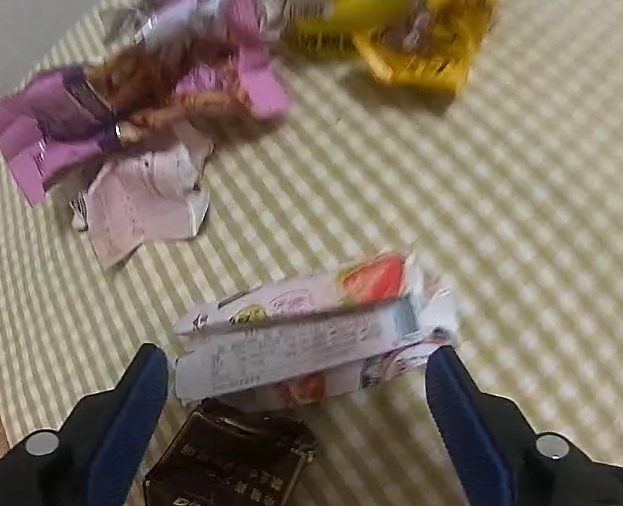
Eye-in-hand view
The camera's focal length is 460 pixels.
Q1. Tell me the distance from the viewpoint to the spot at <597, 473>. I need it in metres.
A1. 0.069 metres

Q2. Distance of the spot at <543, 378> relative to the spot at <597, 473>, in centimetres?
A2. 8.3 centimetres

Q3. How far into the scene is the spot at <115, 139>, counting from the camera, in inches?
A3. 7.0 inches

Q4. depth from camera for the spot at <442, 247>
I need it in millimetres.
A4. 175 millimetres

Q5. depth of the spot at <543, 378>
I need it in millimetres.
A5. 147 millimetres

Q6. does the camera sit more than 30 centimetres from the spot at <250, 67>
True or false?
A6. false

